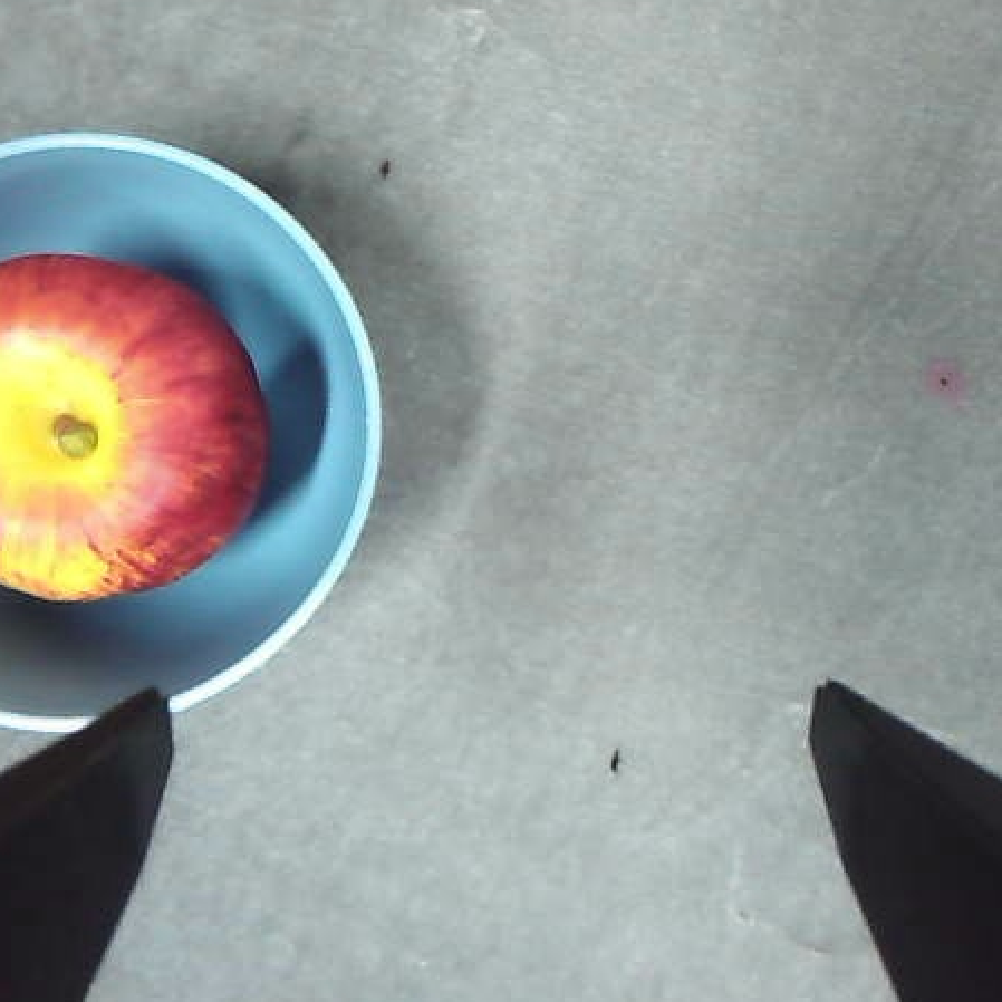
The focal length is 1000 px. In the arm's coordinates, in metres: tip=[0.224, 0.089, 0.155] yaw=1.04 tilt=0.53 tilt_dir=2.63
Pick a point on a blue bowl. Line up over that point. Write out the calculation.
Blue bowl: pixel (306, 335)
Where the gripper would land: (497, 679)
Gap right in the picture ≈ -0.045 m
Gap up in the picture ≈ 0.078 m
Picture right, in the arm's axes = (cos(yaw), sin(yaw)) = (cos(1.04), sin(1.04)) = (0.506, 0.862)
Picture up, in the arm's axes = (-sin(yaw), cos(yaw)) = (-0.862, 0.506)
Move = gap right × picture right + gap up × picture up = -0.045 × (0.506, 0.862) + 0.078 × (-0.862, 0.506) = (-0.090, 0.001) m
New position = tip + move = (0.224, 0.089) + (-0.090, 0.001) = (0.134, 0.090) m
Length of the move = √((-0.090)² + 0.001²) = 0.090 m
Already lined up (within 0.02 m)? 0.090 ≥ 0.02, so no
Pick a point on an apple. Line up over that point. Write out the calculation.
Apple: pixel (74, 425)
Where the gripper would land: (497, 679)
Gap right in the picture ≈ -0.082 m
Gap up in the picture ≈ 0.049 m
Picture right, in the arm's axes = (cos(yaw), sin(yaw)) = (cos(1.04), sin(1.04)) = (0.506, 0.862)
Picture up, in the arm's axes = (-sin(yaw), cos(yaw)) = (-0.862, 0.506)
Move = gap right × picture right + gap up × picture up = -0.082 × (0.506, 0.862) + 0.049 × (-0.862, 0.506) = (-0.084, -0.046) m
New position = tip + move = (0.224, 0.089) + (-0.084, -0.046) = (0.140, 0.043) m
Length of the move = √((-0.084)² + (-0.046)²) = 0.096 m
Already lined up (within 0.02 m)? 0.096 ≥ 0.02, so no
